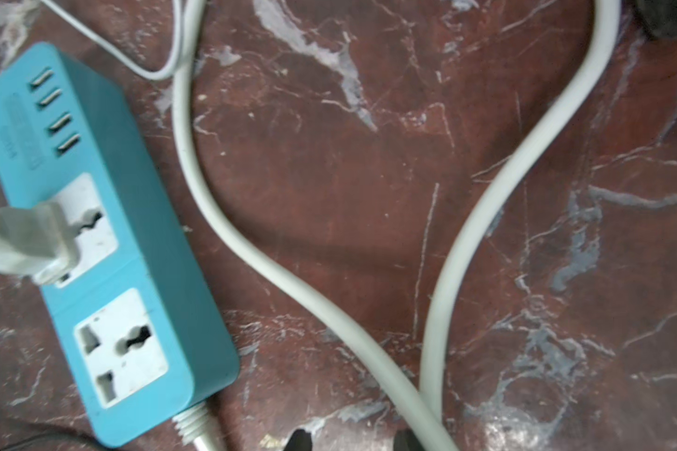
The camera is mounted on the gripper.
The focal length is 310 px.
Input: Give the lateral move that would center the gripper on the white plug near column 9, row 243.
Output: That's 12.1 cm left.
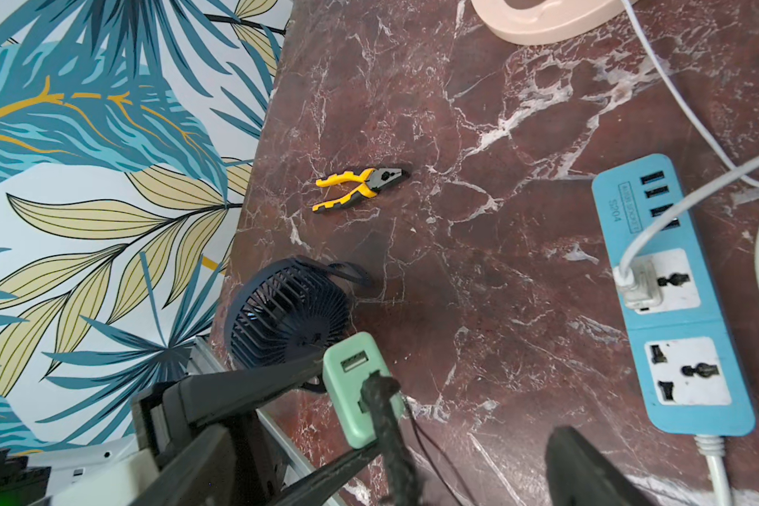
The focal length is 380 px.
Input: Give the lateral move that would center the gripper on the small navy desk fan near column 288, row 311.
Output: That's 10.5 cm left.
